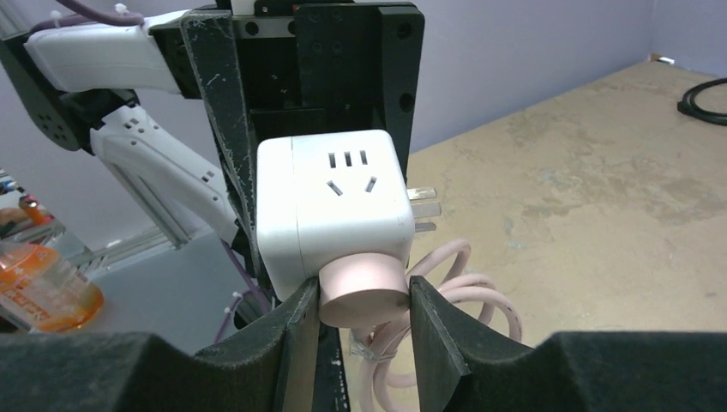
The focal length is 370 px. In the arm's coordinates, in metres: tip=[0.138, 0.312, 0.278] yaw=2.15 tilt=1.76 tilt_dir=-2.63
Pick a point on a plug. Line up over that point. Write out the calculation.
Plug: pixel (334, 222)
Spot straight below the gripper: (365, 276)
Offset right in the picture: about -0.002 m
Offset up in the picture: about -0.001 m
Picture right, in the arm's axes = (cos(yaw), sin(yaw)) = (cos(2.15), sin(2.15)) = (-0.547, 0.837)
Picture up, in the arm's axes = (-sin(yaw), cos(yaw)) = (-0.837, -0.547)
Move = offset right * picture right + offset up * picture up = -0.002 * (-0.547, 0.837) + (-0.001) * (-0.837, -0.547) = (0.002, -0.001) m
Goal = tip + move = (0.138, 0.312) + (0.002, -0.001) = (0.140, 0.311) m
Distance to move = sqrt(0.002^2 + (-0.001)^2) = 0.002 m
Lined up already (within 0.02 m)? 0.002 < 0.02, so yes
